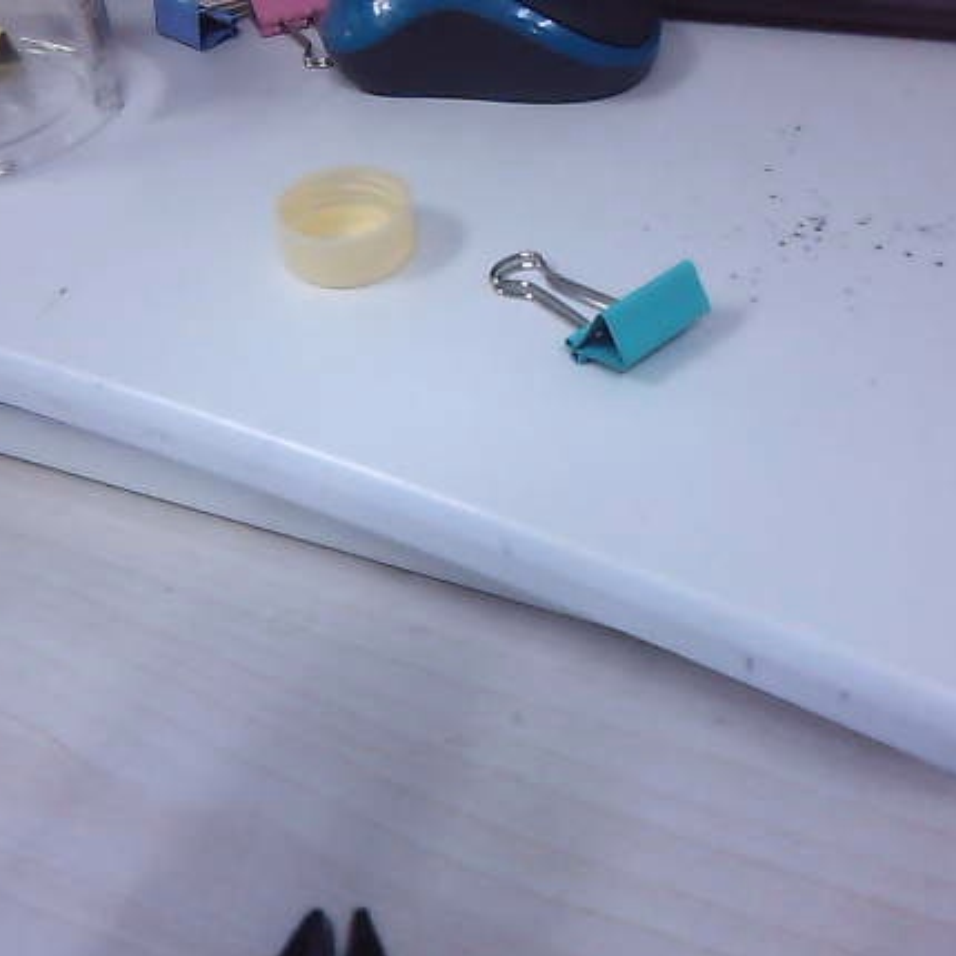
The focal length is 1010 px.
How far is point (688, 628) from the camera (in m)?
0.168
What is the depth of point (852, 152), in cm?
25.9
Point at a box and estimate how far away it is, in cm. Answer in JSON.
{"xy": [52, 101], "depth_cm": 27.5}
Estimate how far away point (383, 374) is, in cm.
21.0
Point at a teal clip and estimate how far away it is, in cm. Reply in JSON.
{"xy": [639, 319], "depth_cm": 19.9}
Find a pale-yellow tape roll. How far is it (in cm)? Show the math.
Location: (350, 230)
Edges: (278, 234), (415, 222)
Size in pixels = sqrt((415 - 278)^2 + (234 - 222)^2) = 138 px
Physical size: about 3.2 cm
Distance from the camera = focal length * physical size / size in pixels = 1010 * 3.2 / 138 = 23.4 cm
